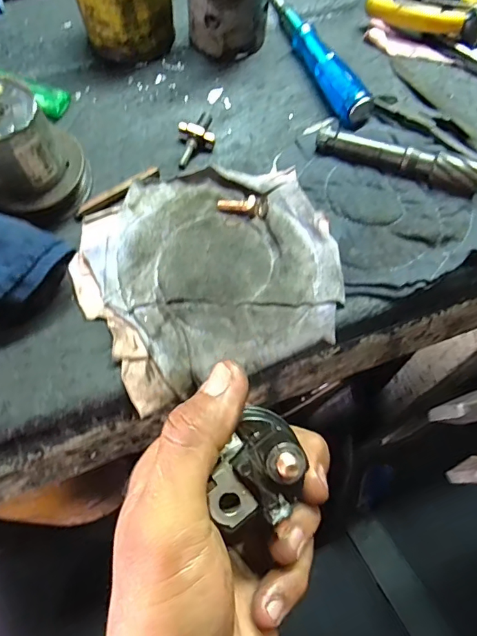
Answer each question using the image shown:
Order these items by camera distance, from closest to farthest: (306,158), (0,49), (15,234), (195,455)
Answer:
(195,455) < (15,234) < (306,158) < (0,49)

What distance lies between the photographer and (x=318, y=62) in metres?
0.364

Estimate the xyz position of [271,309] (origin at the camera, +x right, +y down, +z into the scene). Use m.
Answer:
(0.020, -0.005, 0.285)

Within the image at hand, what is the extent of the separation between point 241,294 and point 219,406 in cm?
12.5

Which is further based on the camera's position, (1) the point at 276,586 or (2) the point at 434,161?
(2) the point at 434,161

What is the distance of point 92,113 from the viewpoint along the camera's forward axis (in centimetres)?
36.1

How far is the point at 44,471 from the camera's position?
0.307 m

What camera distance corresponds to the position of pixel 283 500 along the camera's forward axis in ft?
0.626

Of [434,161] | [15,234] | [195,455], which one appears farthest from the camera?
[434,161]

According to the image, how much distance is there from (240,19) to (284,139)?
0.103m

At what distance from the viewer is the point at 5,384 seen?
27.5 centimetres

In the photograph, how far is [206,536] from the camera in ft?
0.537

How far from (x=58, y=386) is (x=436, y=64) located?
0.390 metres

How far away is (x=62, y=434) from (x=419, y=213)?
0.275 metres

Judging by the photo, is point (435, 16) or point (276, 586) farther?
point (435, 16)

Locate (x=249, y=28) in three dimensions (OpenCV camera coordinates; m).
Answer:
(0.009, -0.237, 0.367)

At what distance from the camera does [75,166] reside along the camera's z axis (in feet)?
1.056

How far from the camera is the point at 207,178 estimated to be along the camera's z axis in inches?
13.15

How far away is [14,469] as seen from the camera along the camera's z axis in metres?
0.288

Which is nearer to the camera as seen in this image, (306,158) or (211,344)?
(211,344)

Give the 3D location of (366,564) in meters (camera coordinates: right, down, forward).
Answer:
(0.118, 0.225, 0.433)

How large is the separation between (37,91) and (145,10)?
10.6cm

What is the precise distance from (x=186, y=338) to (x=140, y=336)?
0.094 feet
